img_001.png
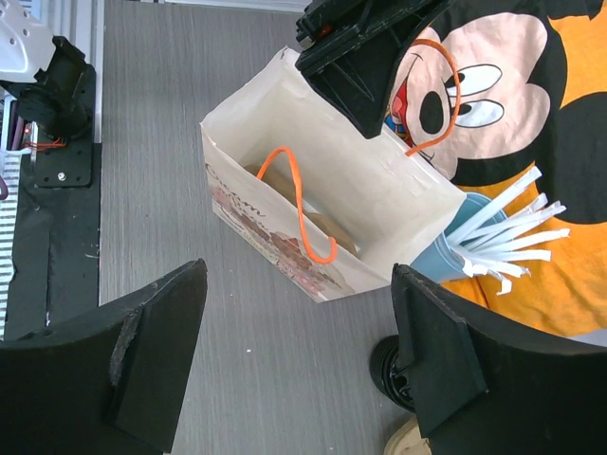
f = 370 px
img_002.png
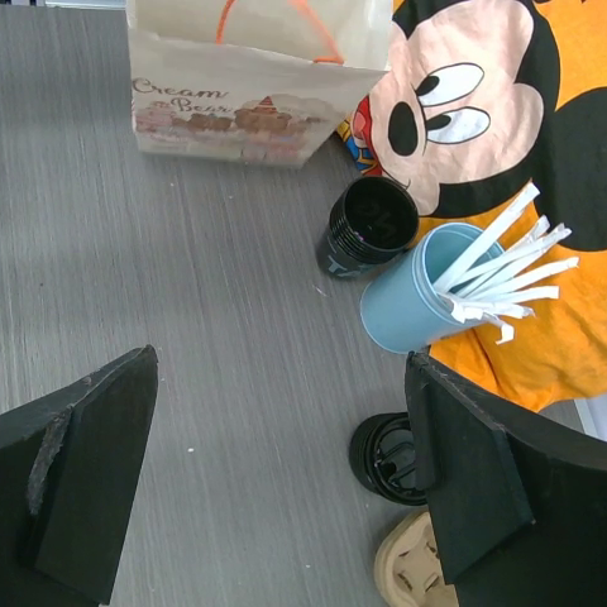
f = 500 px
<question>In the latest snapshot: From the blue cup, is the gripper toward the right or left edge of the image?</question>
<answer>left</answer>
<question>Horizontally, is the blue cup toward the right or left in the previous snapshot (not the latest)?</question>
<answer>right</answer>
